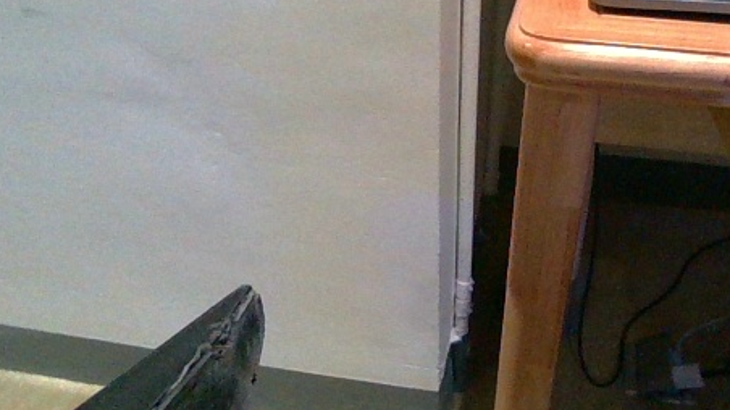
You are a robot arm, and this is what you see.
(1) which direction should the robot hand go, and how much, to face the wooden desk leg seen at (x=533, y=318) straight on
Solution: Right by 1.6 inches, then down by 8.6 inches
(2) 20 inches forward along the gripper axis — would that still leave it short of the wooden desk leg seen at (x=533, y=318)? True or false?
Solution: False
